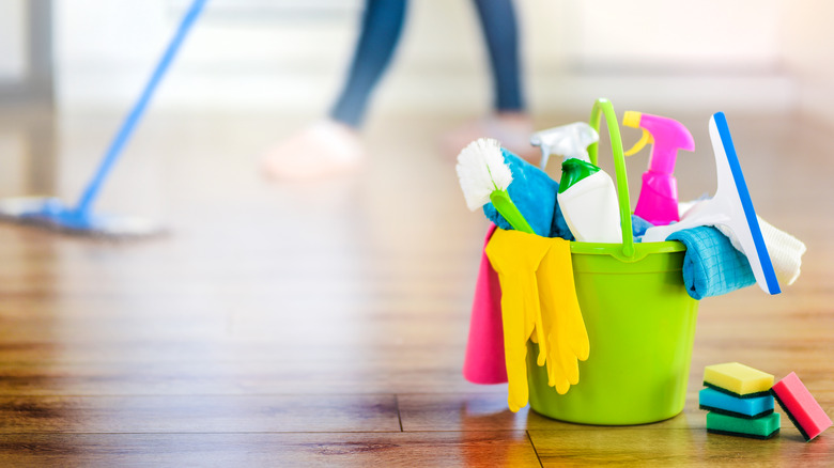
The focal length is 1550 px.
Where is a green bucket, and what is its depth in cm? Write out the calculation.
Pixel: (623, 324)
Edges: (611, 106), (617, 423)
Span in the image = √((617 − 611)² + (423 − 106)²) = 317 px
Actual span ≈ 39.4 cm
Depth = focal length × actual span ÷ span in the image = 1550 × 39.4 ÷ 317 = 192.6 cm
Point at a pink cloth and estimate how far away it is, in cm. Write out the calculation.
Pixel: (487, 327)
Edges: (484, 383), (491, 224)
Span in the image = √((491 − 484)² + (383 − 224)²) = 159 px
Actual span ≈ 20.7 cm
Depth = focal length × actual span ÷ span in the image = 1550 × 20.7 ÷ 159 = 201.8 cm
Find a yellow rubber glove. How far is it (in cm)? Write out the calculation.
Pixel: (519, 303)
Edges: (516, 231), (521, 406)
Span in the image = √((521 − 516)² + (406 − 231)²) = 175 px
Actual span ≈ 21.6 cm
Depth = focal length × actual span ÷ span in the image = 1550 × 21.6 ÷ 175 = 191.3 cm
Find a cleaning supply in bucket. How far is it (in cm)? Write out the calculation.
Pixel: (728, 208)
Edges: (713, 114), (762, 290)
Span in the image = √((762 − 713)² + (290 − 114)²) = 183 px
Actual span ≈ 22.0 cm
Depth = focal length × actual span ÷ span in the image = 1550 × 22.0 ÷ 183 = 186.3 cm
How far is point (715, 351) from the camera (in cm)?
224.9
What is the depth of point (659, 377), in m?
1.947
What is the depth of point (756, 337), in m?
2.309
